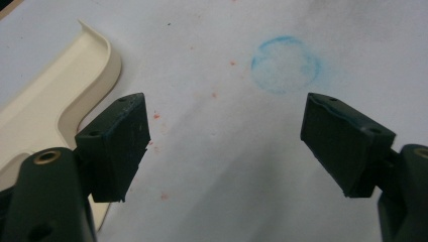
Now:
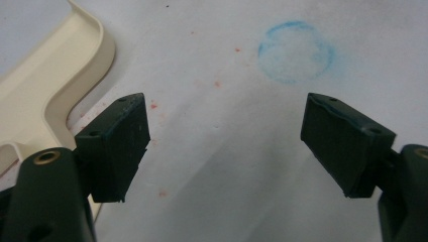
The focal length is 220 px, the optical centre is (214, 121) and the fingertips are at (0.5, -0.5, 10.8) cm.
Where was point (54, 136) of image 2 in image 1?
[66, 144]
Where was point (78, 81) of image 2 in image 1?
[88, 94]
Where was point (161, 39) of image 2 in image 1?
[163, 55]
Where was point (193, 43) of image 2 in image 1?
[192, 58]
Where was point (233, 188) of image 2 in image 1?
[229, 190]
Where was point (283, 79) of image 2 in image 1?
[274, 89]
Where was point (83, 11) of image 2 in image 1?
[92, 30]
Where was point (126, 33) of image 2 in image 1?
[131, 50]
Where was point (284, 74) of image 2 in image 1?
[275, 85]
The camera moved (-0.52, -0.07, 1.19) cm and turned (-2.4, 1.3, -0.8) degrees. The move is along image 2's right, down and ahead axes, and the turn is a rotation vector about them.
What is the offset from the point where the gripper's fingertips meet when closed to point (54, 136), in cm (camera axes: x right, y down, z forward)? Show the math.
In image 1: (66, 144)
Lens distortion: small
Corrected for the turn = (66, 144) rotated by (2.4, -1.3, 0.8) degrees = (59, 133)
Parallax in x = 59 - 54 = 5 px, too small to triangulate
Depth by eye: about 13.3 cm
Right of the camera = (x - centre x) * depth / focal length = (54 - 214) * 13.3 / 220 = -9.7 cm
Down from the camera = (y - centre y) * depth / focal length = (136 - 121) * 13.3 / 220 = 0.9 cm
Offset = (right, down, depth) - fingertips = (-9.7, 0.9, 13.3) - (0.5, -0.5, 10.8) = (-10.2, 1.4, 2.5) cm
Between the fingers? no
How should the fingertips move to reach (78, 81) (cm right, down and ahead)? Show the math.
In image 1: (88, 94)
Lens distortion: small
Corrected for the turn = (88, 94) rotated by (2.4, -1.3, 0.8) degrees = (81, 82)
Parallax in x = 81 - 78 = 3 px, too small to triangulate
Depth by eye: about 15.6 cm
Right of the camera = (x - centre x) * depth / focal length = (78 - 214) * 15.6 / 220 = -9.6 cm
Down from the camera = (y - centre y) * depth / focal length = (81 - 121) * 15.6 / 220 = -2.8 cm
Offset = (right, down, depth) - fingertips = (-9.6, -2.8, 15.6) - (0.5, -0.5, 10.8) = (-10.1, -2.3, 4.8) cm
Between the fingers? no
